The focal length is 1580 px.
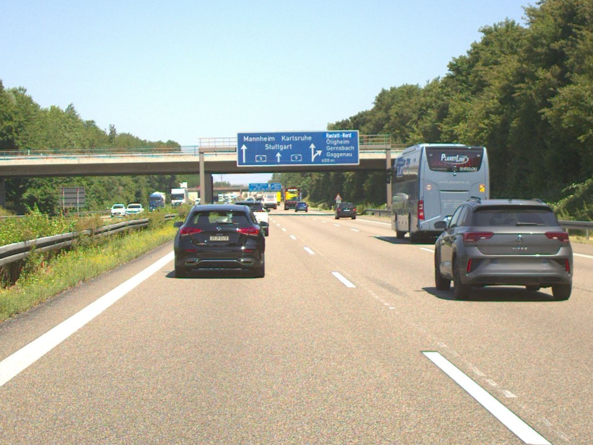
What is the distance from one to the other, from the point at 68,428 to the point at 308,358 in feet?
16.7

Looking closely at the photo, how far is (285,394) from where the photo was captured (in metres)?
12.5

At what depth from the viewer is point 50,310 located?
2177cm

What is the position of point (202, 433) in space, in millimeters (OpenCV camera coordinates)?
(-619, 1377, 10401)

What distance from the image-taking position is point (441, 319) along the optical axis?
809 inches

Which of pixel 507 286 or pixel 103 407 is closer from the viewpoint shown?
pixel 103 407

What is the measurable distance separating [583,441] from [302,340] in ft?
24.4

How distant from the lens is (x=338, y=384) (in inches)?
519

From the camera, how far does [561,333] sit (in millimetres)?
18599

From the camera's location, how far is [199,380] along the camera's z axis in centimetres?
1342

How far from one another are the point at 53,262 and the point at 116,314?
31.3 feet

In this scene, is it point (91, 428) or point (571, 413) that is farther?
point (571, 413)

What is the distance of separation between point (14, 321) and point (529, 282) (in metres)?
7.35

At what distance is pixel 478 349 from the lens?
16.4m

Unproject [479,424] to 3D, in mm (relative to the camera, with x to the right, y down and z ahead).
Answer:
(1258, 1378, 10882)

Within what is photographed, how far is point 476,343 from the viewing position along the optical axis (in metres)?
17.2

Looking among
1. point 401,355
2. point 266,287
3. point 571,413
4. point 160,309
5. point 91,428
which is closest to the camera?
point 91,428

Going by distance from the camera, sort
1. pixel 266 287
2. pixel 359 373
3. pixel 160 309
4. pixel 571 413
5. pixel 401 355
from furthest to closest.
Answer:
1. pixel 266 287
2. pixel 160 309
3. pixel 401 355
4. pixel 359 373
5. pixel 571 413

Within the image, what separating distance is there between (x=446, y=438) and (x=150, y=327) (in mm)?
9192

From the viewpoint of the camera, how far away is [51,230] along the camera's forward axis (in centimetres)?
3116

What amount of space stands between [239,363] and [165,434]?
15.1 feet

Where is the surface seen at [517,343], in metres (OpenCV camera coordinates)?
(2.41, 1.31, 17.32)

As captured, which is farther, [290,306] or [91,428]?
[290,306]
